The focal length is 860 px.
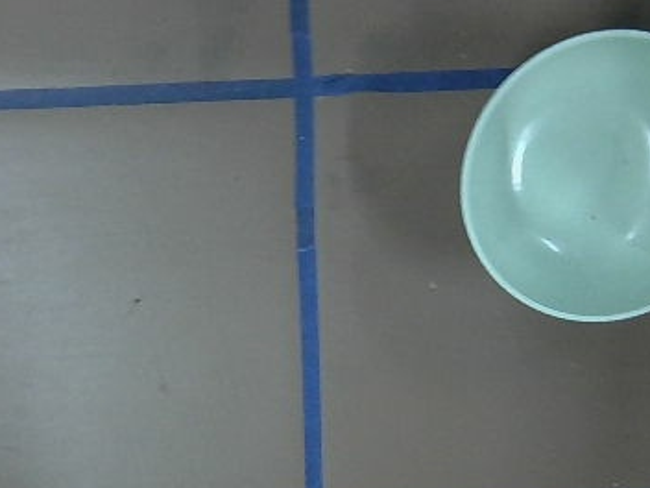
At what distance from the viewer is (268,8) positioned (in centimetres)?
44.0

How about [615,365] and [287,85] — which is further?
[615,365]

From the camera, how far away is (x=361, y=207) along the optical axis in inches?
18.10

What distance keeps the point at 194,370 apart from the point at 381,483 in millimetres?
126

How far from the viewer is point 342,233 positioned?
1.515 feet

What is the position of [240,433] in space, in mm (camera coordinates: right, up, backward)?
(-48, -108, -481)

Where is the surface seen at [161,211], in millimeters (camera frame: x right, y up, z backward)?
(-87, 17, -457)

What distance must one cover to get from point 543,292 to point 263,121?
0.167m

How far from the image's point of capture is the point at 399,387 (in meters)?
0.478

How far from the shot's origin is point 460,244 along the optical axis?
46.5cm

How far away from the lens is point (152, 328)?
0.469 metres

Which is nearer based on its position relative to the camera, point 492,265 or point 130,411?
point 492,265

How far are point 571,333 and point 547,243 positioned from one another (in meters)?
0.057

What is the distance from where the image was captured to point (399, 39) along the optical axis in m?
0.445

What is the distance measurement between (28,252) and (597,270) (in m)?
0.301

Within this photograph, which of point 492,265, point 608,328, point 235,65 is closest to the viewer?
point 492,265

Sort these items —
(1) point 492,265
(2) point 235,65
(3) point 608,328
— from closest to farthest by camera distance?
(1) point 492,265
(2) point 235,65
(3) point 608,328

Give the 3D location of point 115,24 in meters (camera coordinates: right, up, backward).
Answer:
(-0.106, 0.111, -0.440)

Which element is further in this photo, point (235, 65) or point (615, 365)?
point (615, 365)

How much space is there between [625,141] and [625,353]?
11.8cm

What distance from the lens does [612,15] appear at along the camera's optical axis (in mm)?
446

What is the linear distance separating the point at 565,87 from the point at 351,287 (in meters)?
0.150

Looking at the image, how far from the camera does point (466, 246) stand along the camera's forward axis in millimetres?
465
